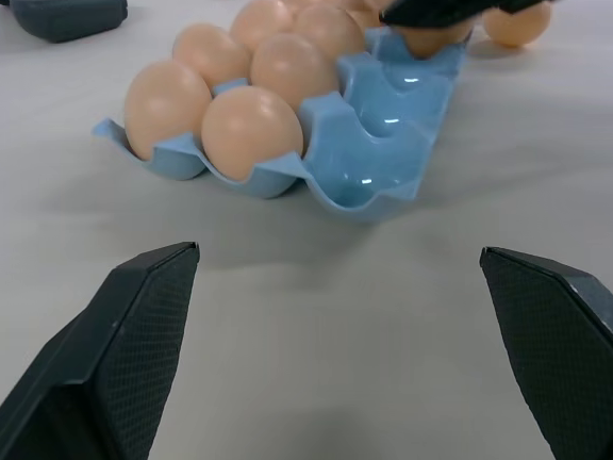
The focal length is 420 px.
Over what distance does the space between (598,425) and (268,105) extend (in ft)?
0.48

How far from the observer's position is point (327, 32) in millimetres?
213

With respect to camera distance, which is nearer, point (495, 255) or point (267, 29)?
point (495, 255)

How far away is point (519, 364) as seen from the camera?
0.08m

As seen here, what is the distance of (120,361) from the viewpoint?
2.45 inches

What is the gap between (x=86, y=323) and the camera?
0.06 metres

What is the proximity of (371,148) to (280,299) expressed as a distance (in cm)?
8.0

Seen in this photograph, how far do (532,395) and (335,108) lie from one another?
5.34 inches

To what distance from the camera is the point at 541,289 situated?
0.08 m

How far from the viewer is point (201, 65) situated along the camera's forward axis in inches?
7.70

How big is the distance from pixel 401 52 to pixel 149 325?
224mm

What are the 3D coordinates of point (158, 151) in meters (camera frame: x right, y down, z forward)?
(-0.065, -0.034, 0.184)

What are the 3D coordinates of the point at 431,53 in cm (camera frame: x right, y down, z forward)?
(7.3, -10.3, 24.3)

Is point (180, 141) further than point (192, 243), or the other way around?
point (180, 141)

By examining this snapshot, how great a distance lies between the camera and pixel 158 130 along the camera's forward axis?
183mm

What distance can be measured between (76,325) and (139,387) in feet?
0.05

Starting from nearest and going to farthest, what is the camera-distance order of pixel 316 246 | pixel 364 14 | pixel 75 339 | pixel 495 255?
pixel 75 339 < pixel 495 255 < pixel 316 246 < pixel 364 14

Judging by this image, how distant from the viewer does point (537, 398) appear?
7.6 cm

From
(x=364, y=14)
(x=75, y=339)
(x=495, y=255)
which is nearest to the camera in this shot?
(x=75, y=339)

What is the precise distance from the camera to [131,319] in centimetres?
6.5

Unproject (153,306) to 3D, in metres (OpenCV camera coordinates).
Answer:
(-0.027, 0.013, 0.074)

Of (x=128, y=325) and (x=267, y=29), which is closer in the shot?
(x=128, y=325)

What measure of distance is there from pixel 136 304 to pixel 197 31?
0.17m
